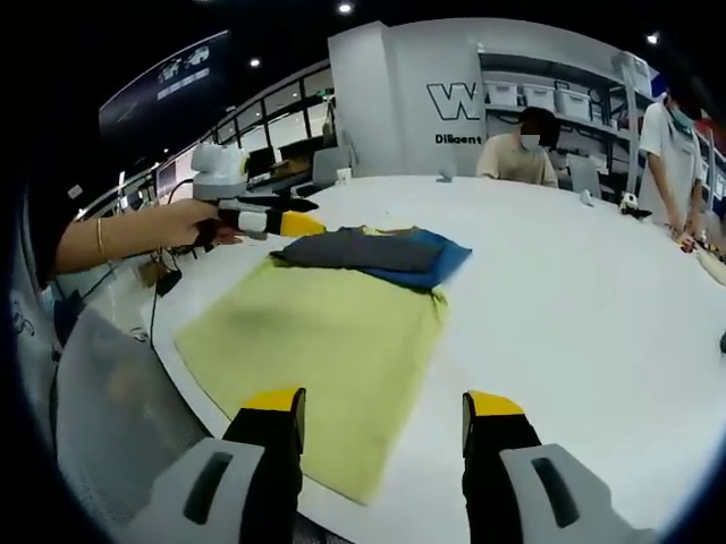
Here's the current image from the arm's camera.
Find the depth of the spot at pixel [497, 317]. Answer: Around 0.253 m.
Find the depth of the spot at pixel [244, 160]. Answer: Around 0.263 m.
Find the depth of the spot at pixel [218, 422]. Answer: Around 0.176 m.
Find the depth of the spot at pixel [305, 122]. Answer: Around 3.252 m.
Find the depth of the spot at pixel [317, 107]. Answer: Around 3.021 m.
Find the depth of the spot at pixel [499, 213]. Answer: Around 0.537 m.
